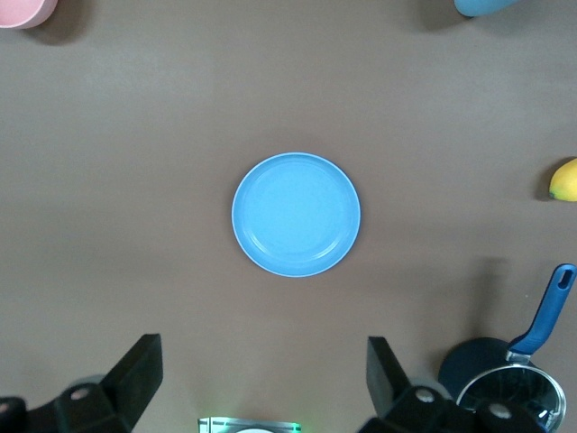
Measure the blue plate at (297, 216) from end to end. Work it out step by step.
Real size ≈ 20.4 cm
Endpoints: (231, 215), (360, 215)
Apparent size = 360 - 231 = 129 px
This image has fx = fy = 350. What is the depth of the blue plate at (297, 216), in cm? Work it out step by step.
Depth = focal length × real size / apparent size = 350 × 20.4 / 129 = 55.3 cm
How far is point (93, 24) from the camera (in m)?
0.505
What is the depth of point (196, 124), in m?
0.537
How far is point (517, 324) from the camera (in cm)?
60.8
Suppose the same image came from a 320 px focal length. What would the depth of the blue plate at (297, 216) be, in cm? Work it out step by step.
Depth = focal length × real size / apparent size = 320 × 20.4 / 129 = 50.6 cm
